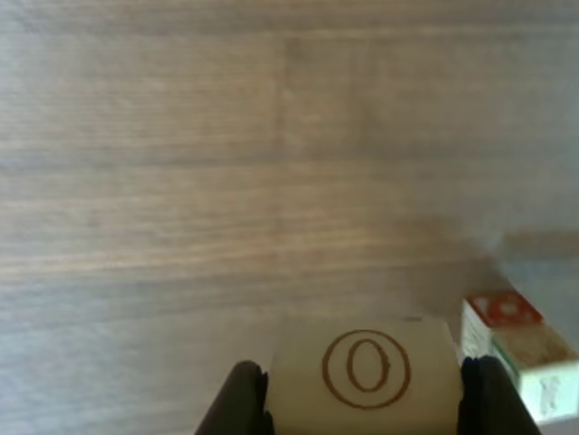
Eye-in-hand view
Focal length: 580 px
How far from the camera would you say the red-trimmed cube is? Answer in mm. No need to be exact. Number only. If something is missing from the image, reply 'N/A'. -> 270
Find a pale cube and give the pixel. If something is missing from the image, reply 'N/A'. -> (366, 375)
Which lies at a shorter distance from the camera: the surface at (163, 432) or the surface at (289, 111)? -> surface at (289, 111)
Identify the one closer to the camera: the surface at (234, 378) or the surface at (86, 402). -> surface at (234, 378)
